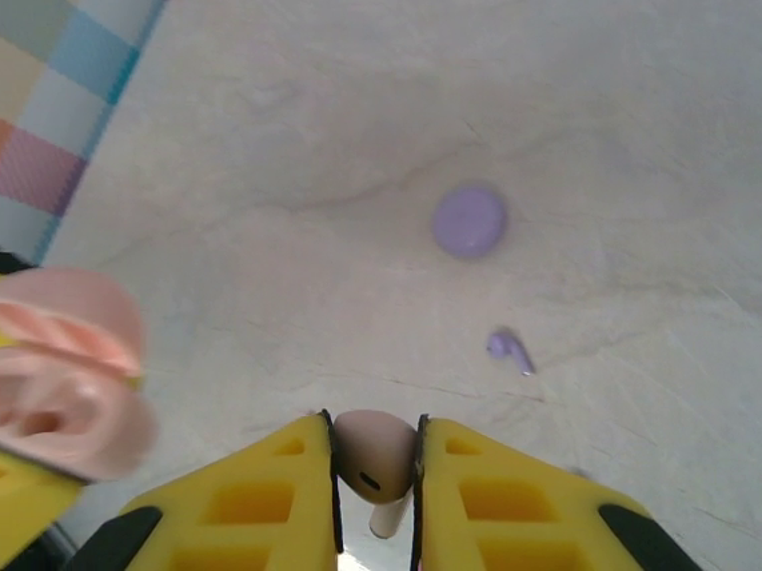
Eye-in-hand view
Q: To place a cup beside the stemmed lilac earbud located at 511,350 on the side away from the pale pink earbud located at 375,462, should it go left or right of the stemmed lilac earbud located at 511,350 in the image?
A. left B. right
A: B. right
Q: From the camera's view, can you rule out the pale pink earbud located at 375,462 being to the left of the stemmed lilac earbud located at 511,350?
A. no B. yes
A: A. no
